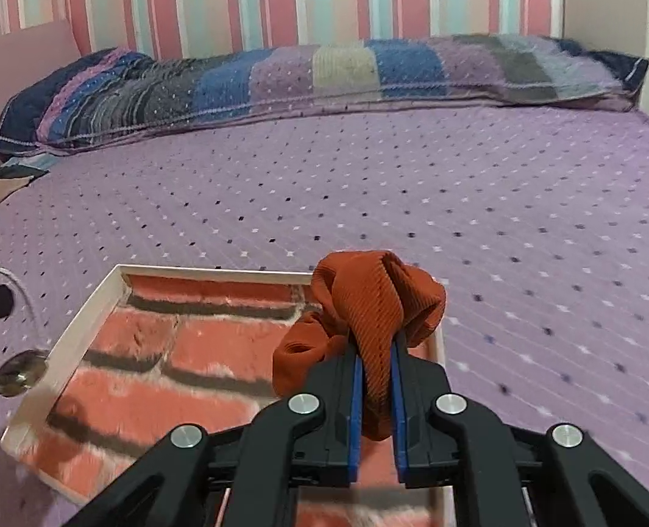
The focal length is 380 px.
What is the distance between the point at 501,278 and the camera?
341 millimetres

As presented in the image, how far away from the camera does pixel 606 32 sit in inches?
32.40

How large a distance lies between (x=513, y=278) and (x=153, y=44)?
5.732ft

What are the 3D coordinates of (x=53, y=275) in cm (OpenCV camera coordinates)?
(-39.8, 2.4, 44.5)

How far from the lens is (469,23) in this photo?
120.5cm

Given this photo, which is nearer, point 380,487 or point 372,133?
point 380,487

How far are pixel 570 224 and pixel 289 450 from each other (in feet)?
1.504

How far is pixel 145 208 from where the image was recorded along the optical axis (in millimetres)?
566

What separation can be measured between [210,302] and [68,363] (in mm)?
163

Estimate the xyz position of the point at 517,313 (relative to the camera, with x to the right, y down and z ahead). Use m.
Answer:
(0.170, 0.047, 0.302)

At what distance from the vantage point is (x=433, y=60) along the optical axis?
0.832 m

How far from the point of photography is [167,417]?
26.1 cm

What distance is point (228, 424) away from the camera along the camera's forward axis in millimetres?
254

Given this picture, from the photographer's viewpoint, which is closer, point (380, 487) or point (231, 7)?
point (380, 487)

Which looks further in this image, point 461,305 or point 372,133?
point 372,133

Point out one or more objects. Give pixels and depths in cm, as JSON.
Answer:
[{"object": "rust-orange ribbed fabric scrunchie", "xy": [370, 313], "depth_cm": 10.2}]

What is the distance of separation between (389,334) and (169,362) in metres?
0.267

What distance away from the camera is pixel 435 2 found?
1.178 metres
